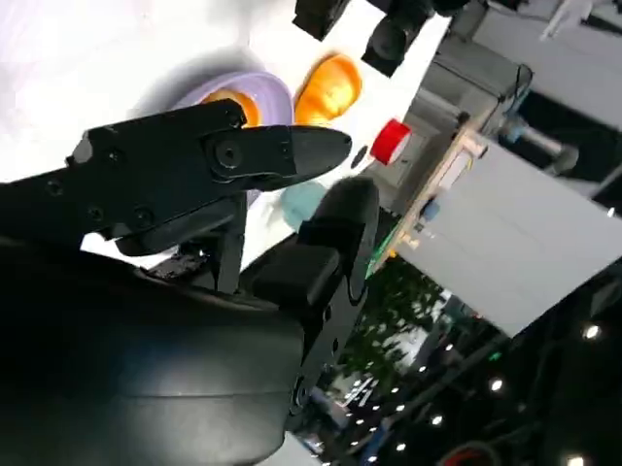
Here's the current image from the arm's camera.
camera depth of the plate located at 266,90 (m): 0.35
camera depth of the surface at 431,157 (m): 2.06
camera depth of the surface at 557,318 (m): 3.43
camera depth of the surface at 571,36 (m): 2.11
